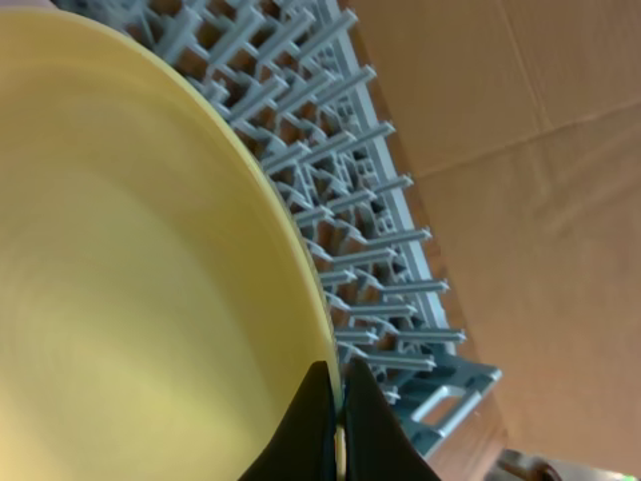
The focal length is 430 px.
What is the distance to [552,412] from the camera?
1.764 ft

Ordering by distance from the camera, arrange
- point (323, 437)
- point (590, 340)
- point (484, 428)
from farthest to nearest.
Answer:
1. point (484, 428)
2. point (590, 340)
3. point (323, 437)

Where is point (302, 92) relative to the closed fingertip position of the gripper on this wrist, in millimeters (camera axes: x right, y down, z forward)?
(-19, -173, 313)

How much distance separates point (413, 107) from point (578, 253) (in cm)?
24.0

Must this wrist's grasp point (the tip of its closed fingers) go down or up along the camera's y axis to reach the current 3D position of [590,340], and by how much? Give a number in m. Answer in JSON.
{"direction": "down", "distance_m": 0.075}

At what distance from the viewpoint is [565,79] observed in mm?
391

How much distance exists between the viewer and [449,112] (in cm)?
47.8

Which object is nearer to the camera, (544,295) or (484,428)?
(544,295)

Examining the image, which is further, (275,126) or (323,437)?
(275,126)

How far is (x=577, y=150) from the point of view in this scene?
40.5 cm

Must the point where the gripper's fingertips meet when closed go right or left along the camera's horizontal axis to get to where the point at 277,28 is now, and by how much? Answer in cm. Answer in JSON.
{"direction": "left", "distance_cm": 4.4}

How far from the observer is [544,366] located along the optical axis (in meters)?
0.52

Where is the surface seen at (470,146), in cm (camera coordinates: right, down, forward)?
(16.7, -10.5, 47.6)

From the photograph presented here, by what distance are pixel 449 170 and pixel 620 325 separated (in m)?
0.24

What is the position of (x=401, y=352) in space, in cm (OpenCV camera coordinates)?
(8.9, 12.2, 47.3)

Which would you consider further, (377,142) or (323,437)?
(377,142)

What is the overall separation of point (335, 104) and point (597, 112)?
0.24 meters

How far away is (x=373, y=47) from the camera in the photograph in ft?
1.67

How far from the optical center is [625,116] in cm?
37.1

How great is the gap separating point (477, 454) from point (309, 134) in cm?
45.4

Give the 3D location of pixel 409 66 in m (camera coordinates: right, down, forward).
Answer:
(0.102, -0.199, 0.491)

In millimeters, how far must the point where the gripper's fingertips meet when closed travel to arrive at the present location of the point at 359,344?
356

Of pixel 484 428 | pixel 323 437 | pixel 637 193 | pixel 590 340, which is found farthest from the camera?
pixel 484 428

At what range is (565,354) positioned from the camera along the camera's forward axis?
0.49 metres

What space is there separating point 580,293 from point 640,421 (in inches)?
6.52

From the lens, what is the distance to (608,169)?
15.47 inches

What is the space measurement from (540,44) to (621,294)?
25.9cm
